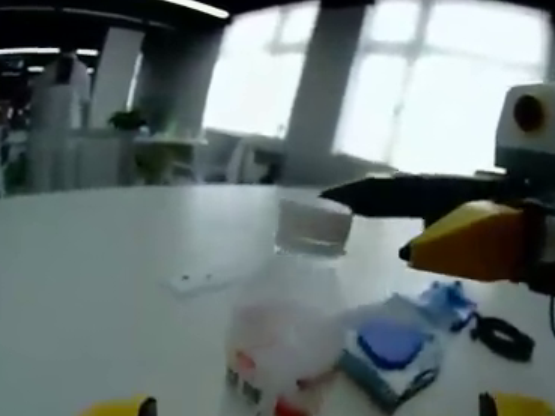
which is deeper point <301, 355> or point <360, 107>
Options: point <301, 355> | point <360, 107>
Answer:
point <360, 107>
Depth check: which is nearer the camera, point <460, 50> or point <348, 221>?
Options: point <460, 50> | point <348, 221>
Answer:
point <348, 221>
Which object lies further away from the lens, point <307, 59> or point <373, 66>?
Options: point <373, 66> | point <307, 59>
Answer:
point <307, 59>
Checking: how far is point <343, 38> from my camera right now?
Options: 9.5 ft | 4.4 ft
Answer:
9.5 ft
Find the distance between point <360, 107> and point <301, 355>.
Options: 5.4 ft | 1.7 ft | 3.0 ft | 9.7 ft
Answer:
9.7 ft
